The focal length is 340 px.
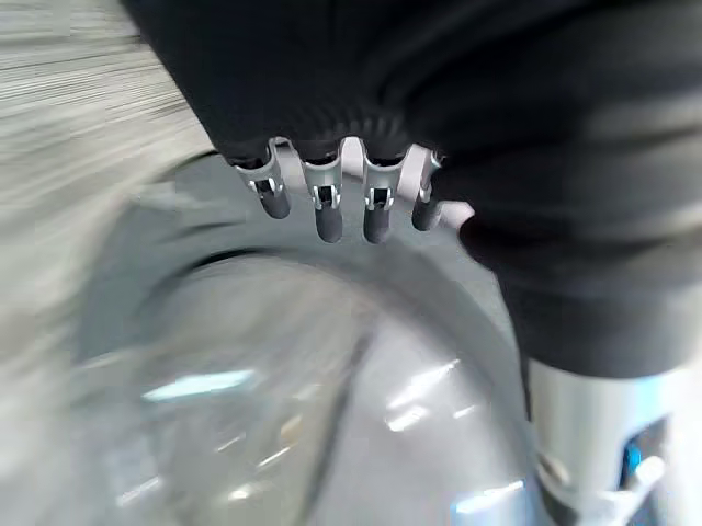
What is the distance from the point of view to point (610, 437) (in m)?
0.072

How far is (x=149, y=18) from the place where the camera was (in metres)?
0.064

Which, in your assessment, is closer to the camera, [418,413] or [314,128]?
[314,128]

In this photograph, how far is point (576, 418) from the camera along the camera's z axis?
0.245 ft

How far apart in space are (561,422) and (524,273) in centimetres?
4.0

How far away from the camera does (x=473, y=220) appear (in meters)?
0.074

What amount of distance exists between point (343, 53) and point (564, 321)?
63 mm

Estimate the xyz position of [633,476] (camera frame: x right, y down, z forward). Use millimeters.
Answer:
(62, 44, 78)

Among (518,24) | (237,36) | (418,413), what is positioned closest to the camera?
(518,24)

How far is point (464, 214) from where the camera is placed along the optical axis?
22.0cm

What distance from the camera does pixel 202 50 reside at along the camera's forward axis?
7.0 cm

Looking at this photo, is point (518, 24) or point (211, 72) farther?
point (211, 72)

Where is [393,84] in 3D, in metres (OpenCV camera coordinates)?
(0.006, -0.036, 0.063)

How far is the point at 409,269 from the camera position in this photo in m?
0.240

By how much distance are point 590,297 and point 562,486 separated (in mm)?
59

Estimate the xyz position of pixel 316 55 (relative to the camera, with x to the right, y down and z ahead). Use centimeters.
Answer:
(-0.8, -4.2, 6.4)

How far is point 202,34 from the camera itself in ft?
0.218

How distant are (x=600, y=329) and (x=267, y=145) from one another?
0.328 feet

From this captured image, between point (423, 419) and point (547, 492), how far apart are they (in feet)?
0.521

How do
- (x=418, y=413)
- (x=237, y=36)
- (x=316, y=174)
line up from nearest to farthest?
1. (x=237, y=36)
2. (x=316, y=174)
3. (x=418, y=413)

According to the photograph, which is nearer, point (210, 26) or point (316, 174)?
point (210, 26)

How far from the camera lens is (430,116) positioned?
0.209ft

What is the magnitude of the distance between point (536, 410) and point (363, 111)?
0.083 m
